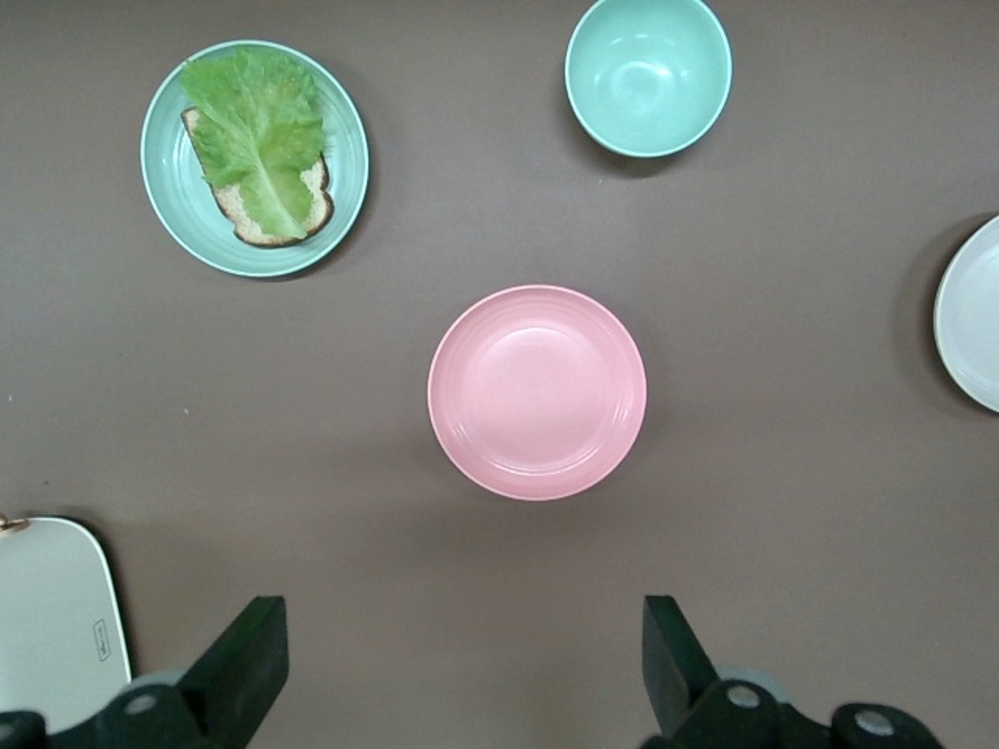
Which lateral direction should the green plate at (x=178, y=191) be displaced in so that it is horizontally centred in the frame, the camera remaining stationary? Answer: Right.
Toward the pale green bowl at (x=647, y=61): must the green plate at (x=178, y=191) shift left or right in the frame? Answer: Right.
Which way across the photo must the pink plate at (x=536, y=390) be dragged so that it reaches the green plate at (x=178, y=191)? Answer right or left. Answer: Left.
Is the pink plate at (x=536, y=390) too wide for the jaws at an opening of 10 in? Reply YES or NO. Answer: NO.
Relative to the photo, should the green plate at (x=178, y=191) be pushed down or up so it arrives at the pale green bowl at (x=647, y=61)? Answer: Up.
